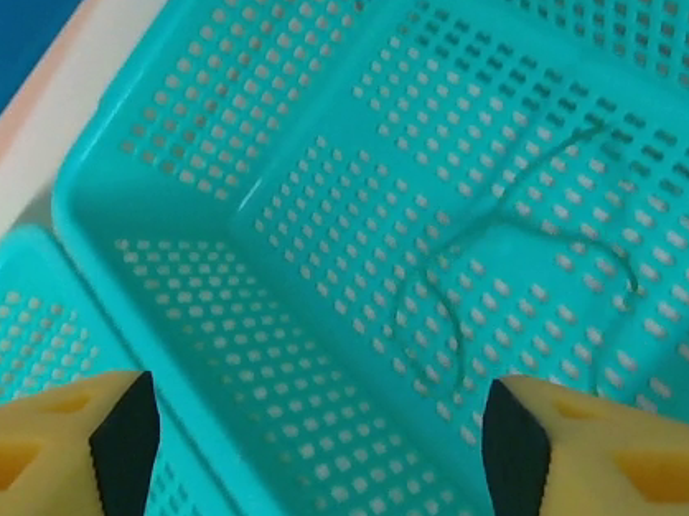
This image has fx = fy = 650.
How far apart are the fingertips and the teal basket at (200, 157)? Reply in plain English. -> approx 28.9 cm
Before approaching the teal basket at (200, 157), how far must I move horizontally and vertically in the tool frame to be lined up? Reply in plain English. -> It's 6.8 cm left and 8.7 cm down.
